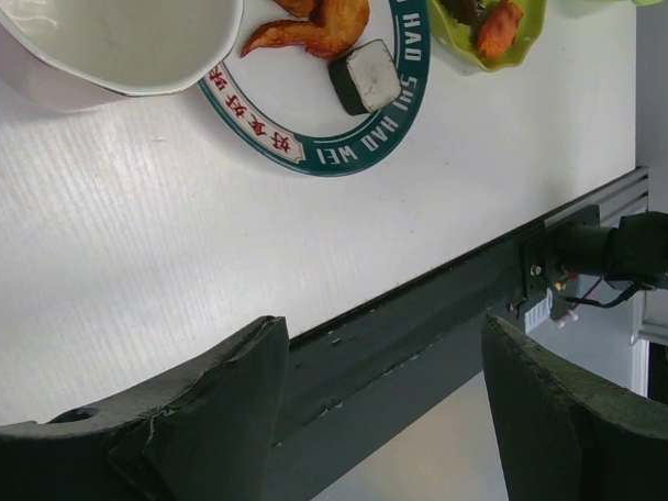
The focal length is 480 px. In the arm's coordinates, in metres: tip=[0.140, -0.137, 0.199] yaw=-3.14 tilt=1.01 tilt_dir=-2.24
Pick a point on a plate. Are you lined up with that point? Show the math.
Plate: pixel (269, 92)
Where the gripper would land if it went straight down: (166, 265)
Gap right in the picture ~ 0.066 m
Gap up in the picture ~ 0.105 m
Picture right, in the arm's axes = (cos(yaw), sin(yaw)) = (cos(-3.14), sin(-3.14)) = (-1.000, -0.002)
Picture up, in the arm's axes = (-sin(yaw), cos(yaw)) = (0.002, -1.000)
Move = gap right * picture right + gap up * picture up = 0.066 * (-1.000, -0.002) + 0.105 * (0.002, -1.000) = (-0.066, -0.105) m
Target = tip + move = (0.140, -0.137) + (-0.066, -0.105) = (0.074, -0.242) m
Distance to move = sqrt((-0.066)**2 + (-0.105)**2) = 0.124 m
Lined up (within 0.02 m)? 0.124 >= 0.02, so no
